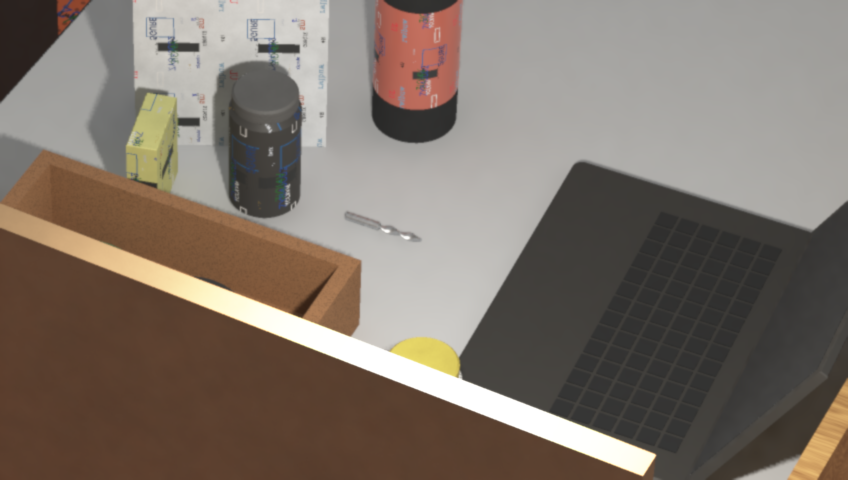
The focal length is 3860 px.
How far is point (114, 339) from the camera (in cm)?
256.7
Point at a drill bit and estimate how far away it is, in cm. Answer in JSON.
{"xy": [378, 226], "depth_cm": 332.7}
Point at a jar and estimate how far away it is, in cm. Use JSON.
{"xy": [265, 144], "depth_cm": 327.0}
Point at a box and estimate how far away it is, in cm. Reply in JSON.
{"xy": [154, 143], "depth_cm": 327.2}
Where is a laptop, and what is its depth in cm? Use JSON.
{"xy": [664, 319], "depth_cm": 324.7}
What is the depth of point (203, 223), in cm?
323.1
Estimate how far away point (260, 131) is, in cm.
326.1
